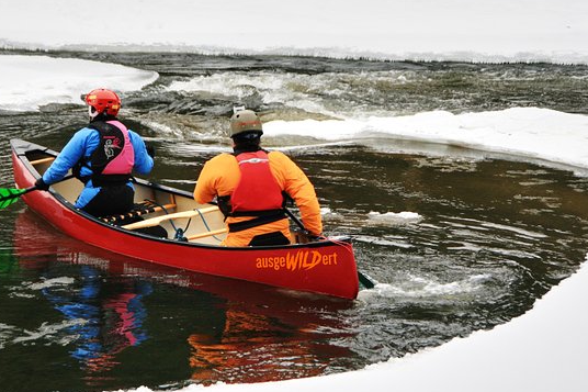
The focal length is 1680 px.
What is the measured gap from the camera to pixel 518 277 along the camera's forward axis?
1413 cm

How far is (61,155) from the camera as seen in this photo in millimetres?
15545

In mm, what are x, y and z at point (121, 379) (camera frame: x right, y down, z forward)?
(-1037, 1099, 10095)

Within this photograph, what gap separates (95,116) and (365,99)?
1844 centimetres

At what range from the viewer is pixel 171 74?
38913mm

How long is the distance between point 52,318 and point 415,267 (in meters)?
3.71

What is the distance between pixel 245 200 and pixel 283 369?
3005 millimetres

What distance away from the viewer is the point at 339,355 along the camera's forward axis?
11.0 metres

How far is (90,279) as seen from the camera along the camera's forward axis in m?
14.3

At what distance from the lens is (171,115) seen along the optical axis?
30.6 meters

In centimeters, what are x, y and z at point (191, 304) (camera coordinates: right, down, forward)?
(-80, 84, 1307)

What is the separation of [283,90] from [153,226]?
18691mm

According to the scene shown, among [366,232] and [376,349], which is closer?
[376,349]

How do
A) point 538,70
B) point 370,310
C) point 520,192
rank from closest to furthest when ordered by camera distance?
point 370,310 < point 520,192 < point 538,70

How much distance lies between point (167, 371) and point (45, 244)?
631 centimetres

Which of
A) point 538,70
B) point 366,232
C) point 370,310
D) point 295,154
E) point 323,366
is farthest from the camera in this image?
point 538,70

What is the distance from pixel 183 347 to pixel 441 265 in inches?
159

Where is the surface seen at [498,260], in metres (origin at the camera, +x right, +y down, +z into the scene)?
(1.82, 0.58, 14.99)

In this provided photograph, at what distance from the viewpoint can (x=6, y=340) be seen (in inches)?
443

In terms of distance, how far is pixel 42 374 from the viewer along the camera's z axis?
10184mm

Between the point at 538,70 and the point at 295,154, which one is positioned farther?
the point at 538,70

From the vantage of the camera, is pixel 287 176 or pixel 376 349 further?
pixel 287 176

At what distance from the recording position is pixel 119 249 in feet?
51.2
